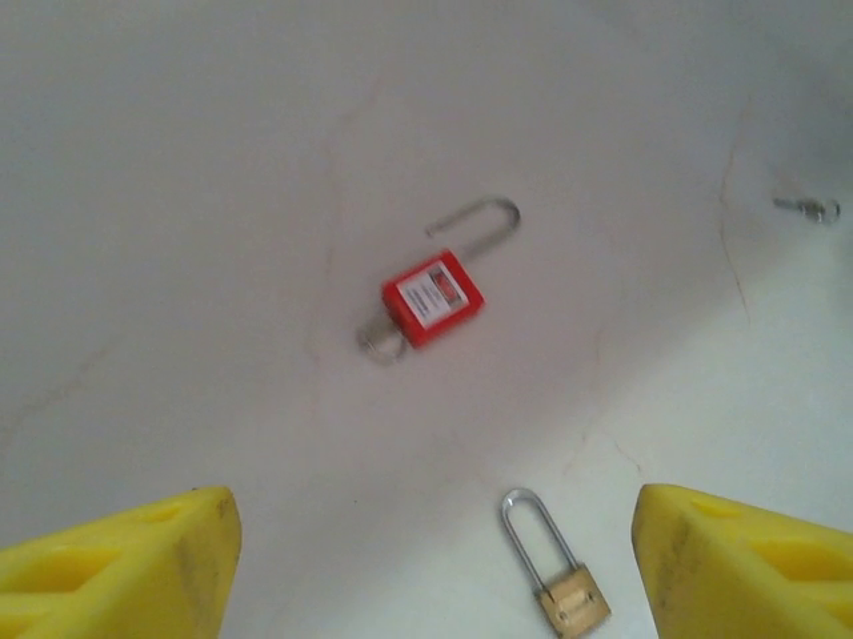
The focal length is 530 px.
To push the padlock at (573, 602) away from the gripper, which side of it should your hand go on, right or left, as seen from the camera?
left
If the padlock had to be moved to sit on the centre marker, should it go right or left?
left
